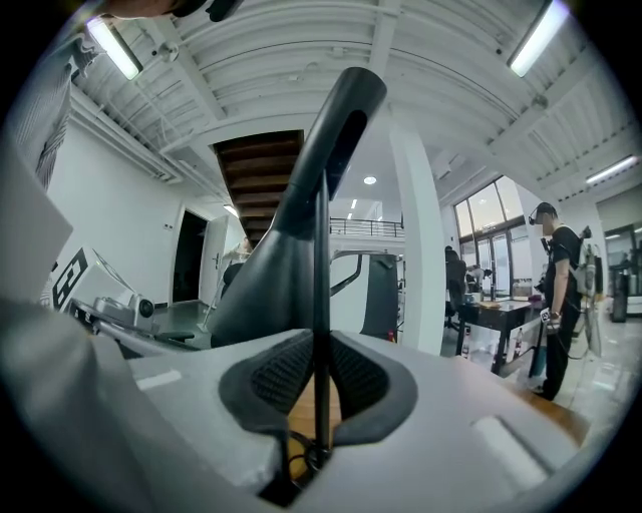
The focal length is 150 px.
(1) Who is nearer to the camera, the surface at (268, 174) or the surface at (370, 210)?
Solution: The surface at (268, 174).
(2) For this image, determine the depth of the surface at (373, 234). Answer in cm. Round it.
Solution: 734 centimeters.
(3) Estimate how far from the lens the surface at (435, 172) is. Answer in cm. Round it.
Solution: 446 centimeters.
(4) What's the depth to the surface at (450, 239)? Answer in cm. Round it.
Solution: 607 centimeters.
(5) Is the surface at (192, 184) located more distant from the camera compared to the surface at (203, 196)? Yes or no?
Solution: No.
